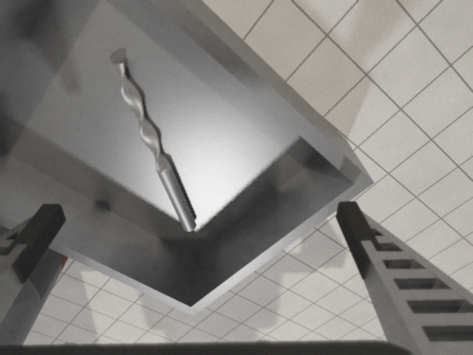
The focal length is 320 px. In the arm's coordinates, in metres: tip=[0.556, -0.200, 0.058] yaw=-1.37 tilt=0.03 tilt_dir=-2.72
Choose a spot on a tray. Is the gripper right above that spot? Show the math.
Tray: pixel (196, 128)
Spot straight below the gripper: (207, 154)
Error right in the picture ≈ -0.004 m
Error up in the picture ≈ 0.014 m
Picture right, in the arm's axes = (cos(yaw), sin(yaw)) = (cos(-1.37), sin(-1.37)) = (0.199, -0.980)
Picture up, in the arm's axes = (-sin(yaw), cos(yaw)) = (0.980, 0.199)
Move = error right · picture right + error up · picture up = -0.004 · (0.199, -0.980) + 0.014 · (0.980, 0.199) = (0.013, 0.007) m
New position = tip + move = (0.556, -0.200) + (0.013, 0.007) = (0.569, -0.193) m
Length of the move = √(0.013² + 0.007²) = 0.015 m
Lined up (within 0.02 m)? 0.015 < 0.02, so yes
